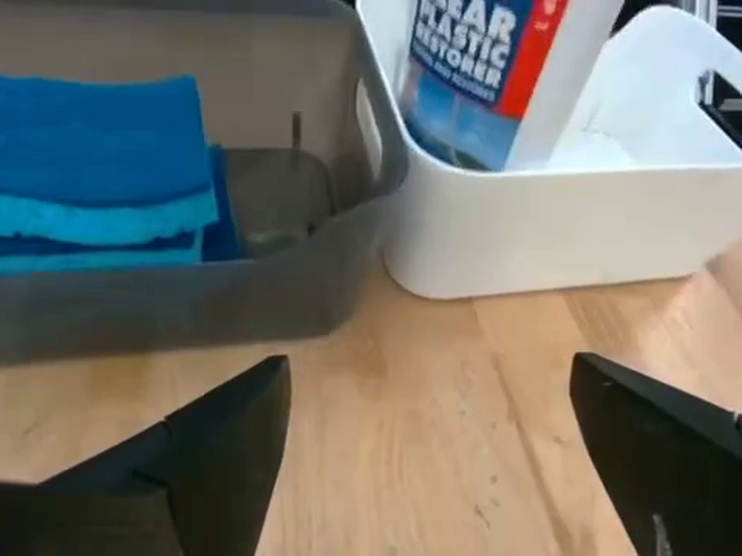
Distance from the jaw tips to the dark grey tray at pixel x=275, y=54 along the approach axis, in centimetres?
~16.6 centimetres
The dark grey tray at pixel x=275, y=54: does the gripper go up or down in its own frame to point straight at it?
Up
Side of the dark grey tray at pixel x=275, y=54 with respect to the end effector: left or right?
Left
